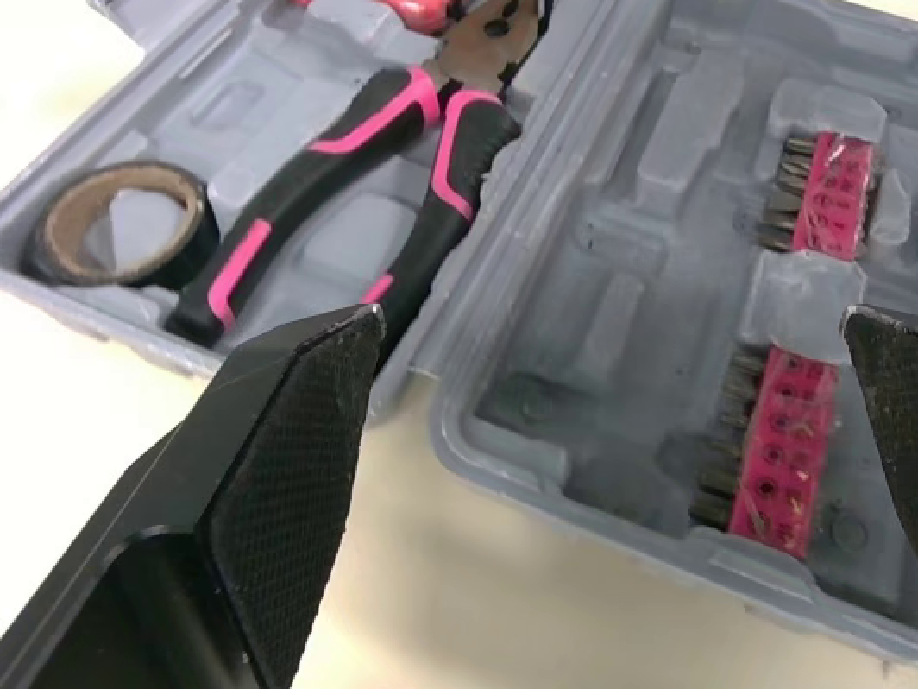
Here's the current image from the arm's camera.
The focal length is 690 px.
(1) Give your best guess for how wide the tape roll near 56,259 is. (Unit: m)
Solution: 0.045
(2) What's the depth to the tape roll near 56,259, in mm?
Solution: 172
